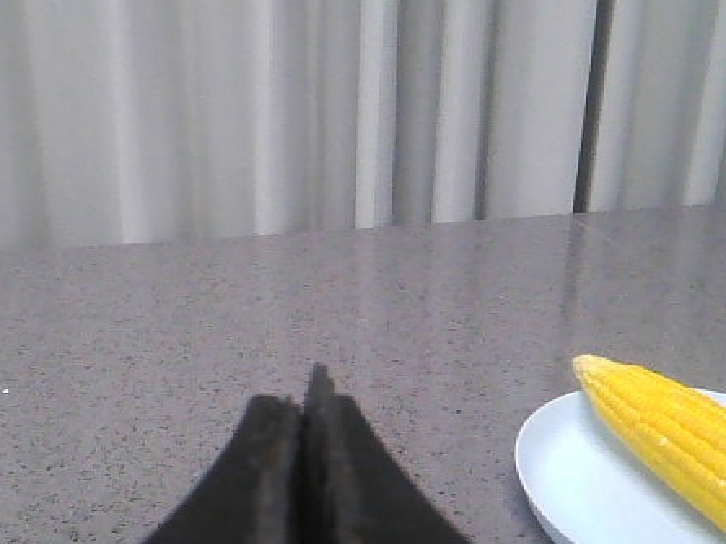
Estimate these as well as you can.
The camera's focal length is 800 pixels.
depth check: the spot at pixel <191, 398> vs the spot at pixel <266, 70>, which is farther
Answer: spot at pixel <266, 70>
Give the range difference of the spot at pixel <694, 206> relative to the spot at pixel <370, 520>. (in cm) Digits only.
Answer: 82.8
The spot at pixel <682, 360> or the spot at pixel <157, 539>, farther from camera?
Answer: spot at pixel <682, 360>
Could you tell me how far apart the spot at pixel <682, 360> and the spot at pixel <694, 206> really are, in cm? Digits only.
Answer: 39.7
What is the distance between the camera and the spot at pixel <648, 8>, in cm? Digits only.
Answer: 83.7
